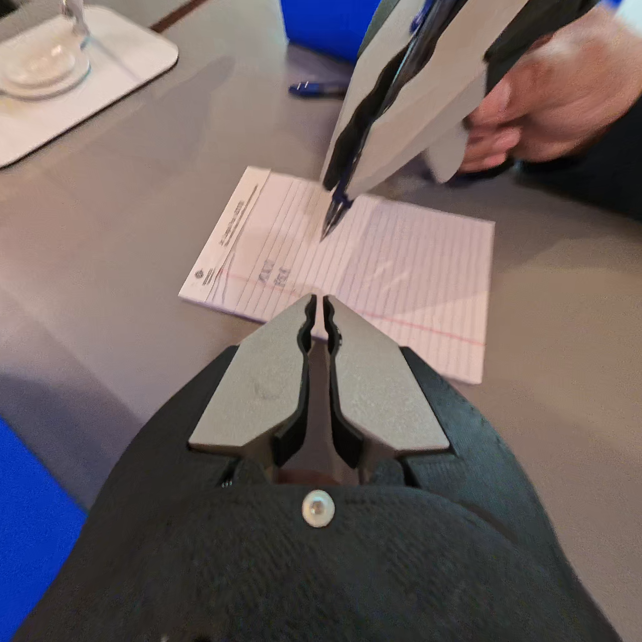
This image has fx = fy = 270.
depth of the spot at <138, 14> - 32.0 centimeters
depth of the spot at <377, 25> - 13.1 centimeters
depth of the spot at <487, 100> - 12.8 centimeters
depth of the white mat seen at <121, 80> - 27.0 centimeters
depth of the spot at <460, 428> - 6.8 centimeters
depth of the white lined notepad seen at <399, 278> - 19.4 centimeters
